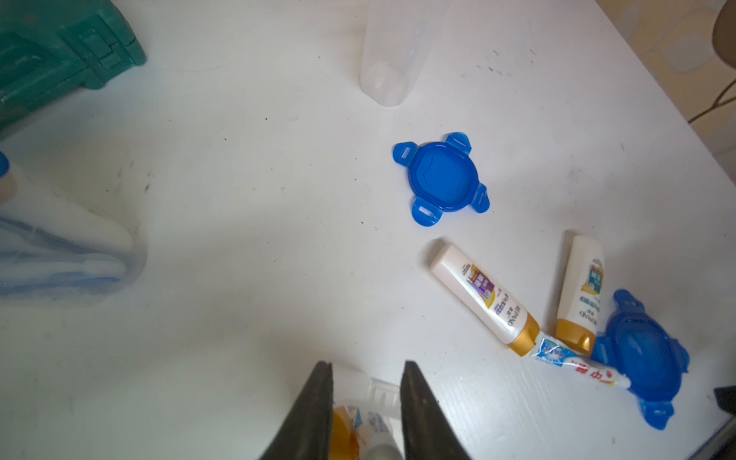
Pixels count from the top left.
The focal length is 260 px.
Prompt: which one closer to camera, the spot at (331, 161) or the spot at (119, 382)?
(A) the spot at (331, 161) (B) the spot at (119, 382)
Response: B

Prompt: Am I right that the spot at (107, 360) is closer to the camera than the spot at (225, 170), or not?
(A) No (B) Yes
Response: B

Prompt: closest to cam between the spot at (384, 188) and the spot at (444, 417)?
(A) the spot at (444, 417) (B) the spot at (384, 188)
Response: A

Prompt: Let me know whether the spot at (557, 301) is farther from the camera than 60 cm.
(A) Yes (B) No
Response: B

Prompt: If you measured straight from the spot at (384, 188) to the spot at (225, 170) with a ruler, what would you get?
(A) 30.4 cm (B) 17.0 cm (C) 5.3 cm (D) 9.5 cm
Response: B

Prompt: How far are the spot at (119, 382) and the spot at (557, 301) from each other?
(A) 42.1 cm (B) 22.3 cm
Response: A

